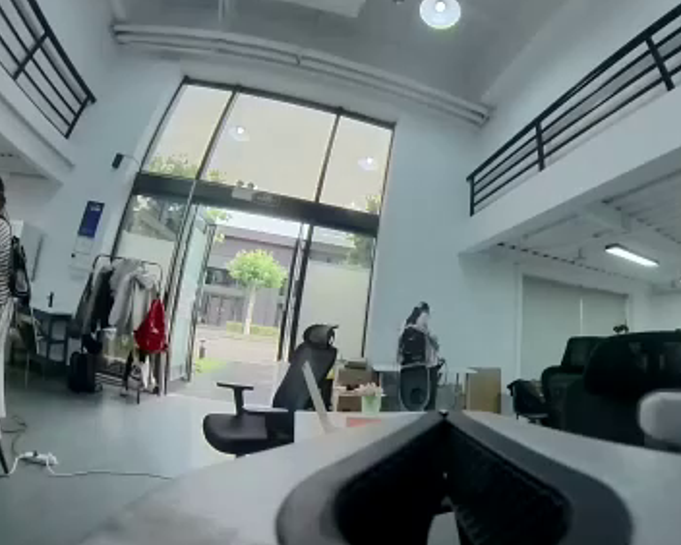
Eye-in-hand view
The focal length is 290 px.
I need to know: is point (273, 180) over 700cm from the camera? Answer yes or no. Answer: no
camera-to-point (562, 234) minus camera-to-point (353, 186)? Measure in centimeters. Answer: -113
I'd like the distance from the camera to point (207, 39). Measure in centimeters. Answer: 343
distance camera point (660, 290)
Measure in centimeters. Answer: 325
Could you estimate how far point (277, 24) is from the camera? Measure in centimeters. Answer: 370
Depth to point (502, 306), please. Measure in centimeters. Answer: 360
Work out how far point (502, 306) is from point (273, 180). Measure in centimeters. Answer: 356
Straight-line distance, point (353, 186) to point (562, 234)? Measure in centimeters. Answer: 287
